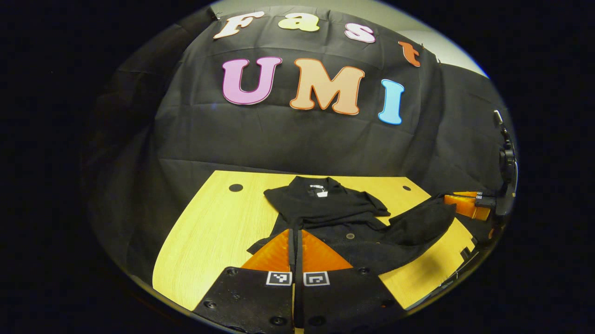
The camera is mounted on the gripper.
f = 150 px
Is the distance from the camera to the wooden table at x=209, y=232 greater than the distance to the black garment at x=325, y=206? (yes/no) no
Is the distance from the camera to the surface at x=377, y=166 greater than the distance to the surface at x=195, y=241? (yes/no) yes
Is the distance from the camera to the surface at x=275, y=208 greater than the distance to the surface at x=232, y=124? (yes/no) no
